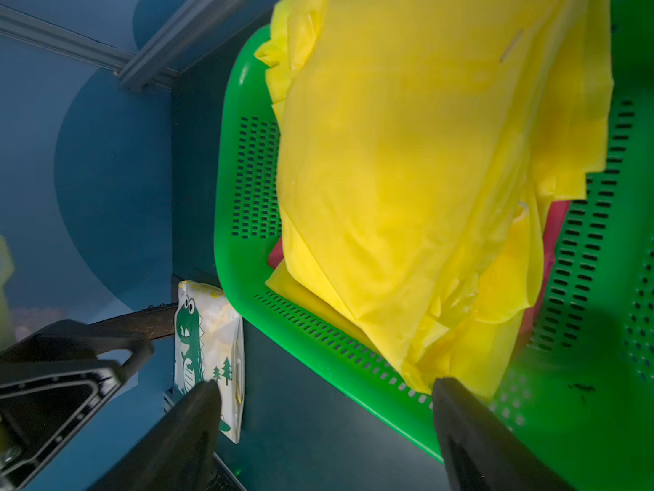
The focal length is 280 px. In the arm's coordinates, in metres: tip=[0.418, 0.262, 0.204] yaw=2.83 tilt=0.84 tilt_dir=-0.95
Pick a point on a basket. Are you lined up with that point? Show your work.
Basket: pixel (609, 398)
Spot straight below the gripper: (412, 347)
Gap right in the picture ≈ 0.079 m
Gap up in the picture ≈ -0.029 m
Picture right, in the arm's axes = (cos(yaw), sin(yaw)) = (cos(2.83), sin(2.83)) = (-0.952, 0.307)
Picture up, in the arm's axes = (-sin(yaw), cos(yaw)) = (-0.307, -0.952)
Move = gap right × picture right + gap up × picture up = 0.079 × (-0.952, 0.307) + (-0.029) × (-0.307, -0.952) = (-0.066, 0.052) m
Goal = tip + move = (0.418, 0.262) + (-0.066, 0.052) = (0.352, 0.314) m
Length of the move = √((-0.066)² + 0.052²) = 0.084 m
Lined up (within 0.02 m)? 0.084 ≥ 0.02, so no
